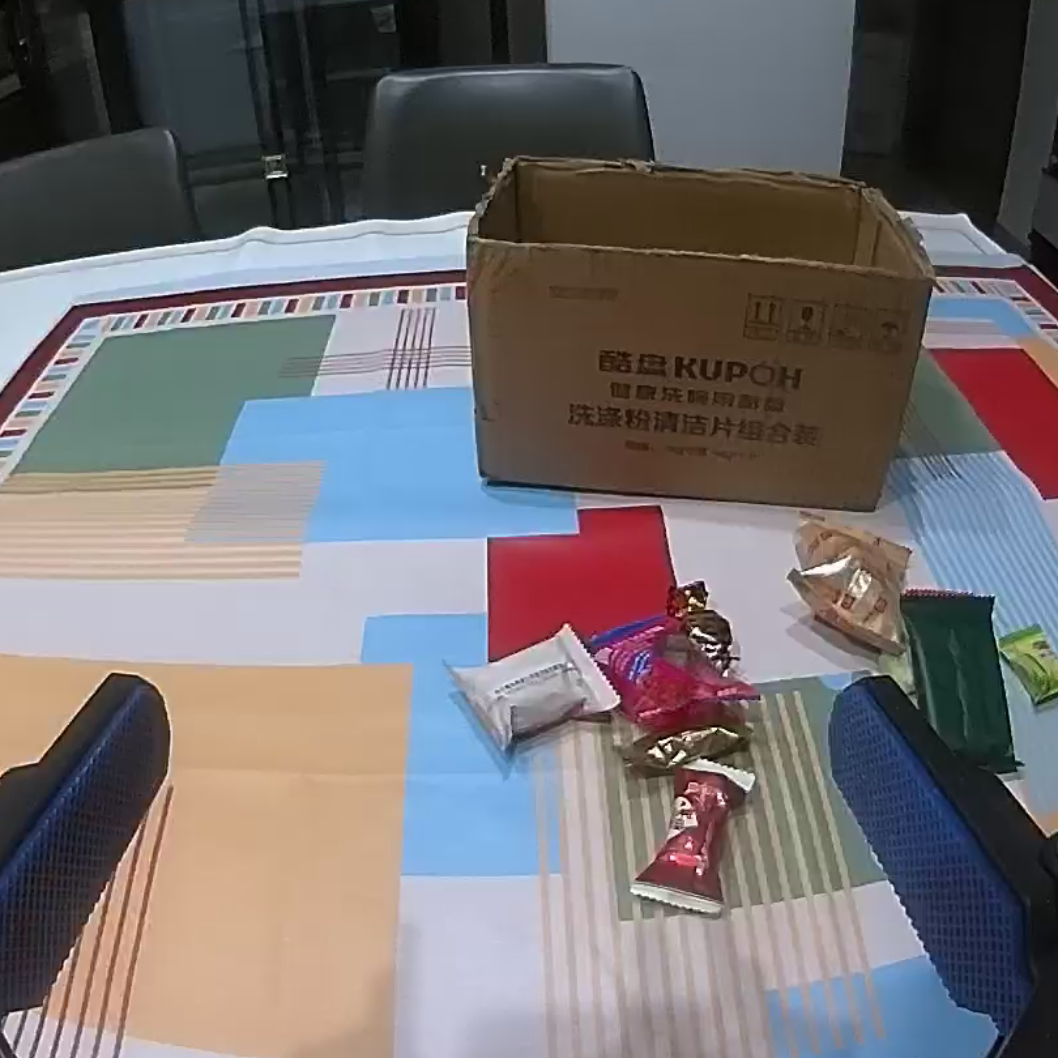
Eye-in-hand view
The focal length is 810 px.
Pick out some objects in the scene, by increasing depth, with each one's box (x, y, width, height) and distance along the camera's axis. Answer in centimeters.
red snack packet: [630, 760, 125, 154]; 26.8 cm
red snack packet: [588, 615, 171, 119]; 31.9 cm
dark green snack packet: [901, 590, 119, 183]; 32.3 cm
white snack packet: [449, 627, 170, 125]; 32.9 cm
brown snack packet: [789, 516, 123, 137]; 35.0 cm
brown snack packet: [666, 580, 69, 94]; 37.6 cm
brown cardboard box: [468, 159, 465, 350]; 38.7 cm
black chair: [362, 64, 292, 153]; 100.7 cm

